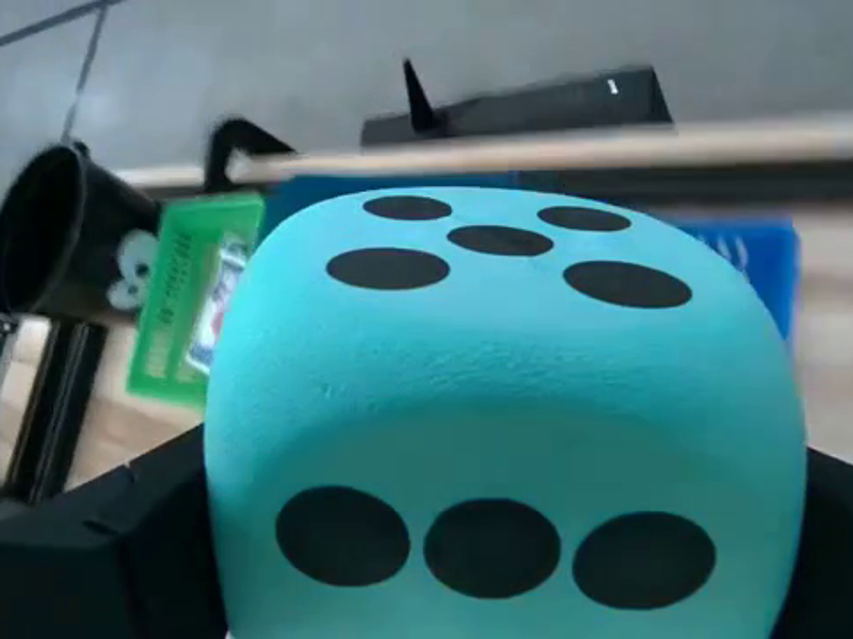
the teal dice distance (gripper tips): 4.9 cm
